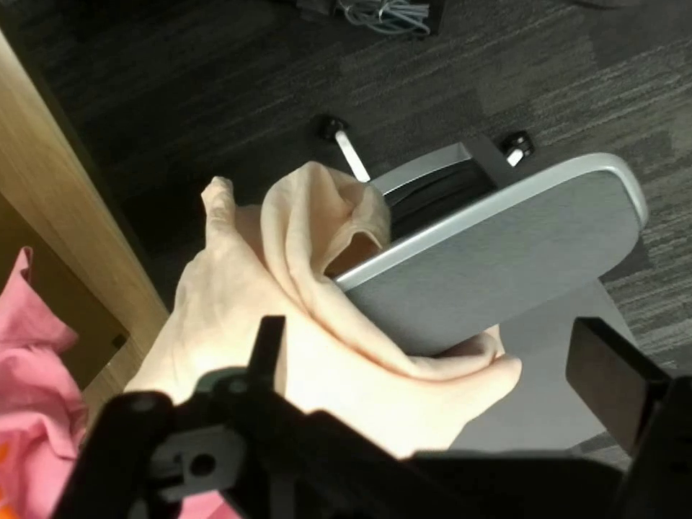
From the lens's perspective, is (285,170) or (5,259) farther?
(285,170)

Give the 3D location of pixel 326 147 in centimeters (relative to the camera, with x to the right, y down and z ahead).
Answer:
(-5.1, -28.2, 132.9)

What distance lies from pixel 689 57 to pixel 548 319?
2.788 feet

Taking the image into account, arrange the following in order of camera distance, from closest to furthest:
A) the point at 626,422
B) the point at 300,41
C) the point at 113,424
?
the point at 113,424 < the point at 626,422 < the point at 300,41

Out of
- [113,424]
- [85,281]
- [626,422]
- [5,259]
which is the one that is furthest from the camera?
[85,281]

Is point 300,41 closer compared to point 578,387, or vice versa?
point 578,387

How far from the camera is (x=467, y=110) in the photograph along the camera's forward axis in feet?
4.24

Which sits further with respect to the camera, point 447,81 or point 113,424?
point 447,81

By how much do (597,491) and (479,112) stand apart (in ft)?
4.26

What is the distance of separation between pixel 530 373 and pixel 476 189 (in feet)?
1.04

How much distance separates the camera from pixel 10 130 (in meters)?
0.59

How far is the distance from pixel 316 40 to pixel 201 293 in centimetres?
109.8

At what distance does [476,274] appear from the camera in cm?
25.4

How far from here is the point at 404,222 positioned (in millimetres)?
778

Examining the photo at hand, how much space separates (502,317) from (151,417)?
0.21 meters

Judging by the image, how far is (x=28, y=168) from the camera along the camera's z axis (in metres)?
0.60

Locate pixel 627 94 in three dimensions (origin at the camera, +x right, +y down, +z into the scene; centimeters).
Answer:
(65.9, -38.7, 126.7)

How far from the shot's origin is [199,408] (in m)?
0.11

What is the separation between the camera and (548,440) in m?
0.89

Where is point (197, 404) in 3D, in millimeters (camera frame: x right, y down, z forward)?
(-33, 32, 115)

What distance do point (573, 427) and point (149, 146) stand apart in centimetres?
113.4

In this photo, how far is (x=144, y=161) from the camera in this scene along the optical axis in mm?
1346

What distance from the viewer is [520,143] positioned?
1259mm
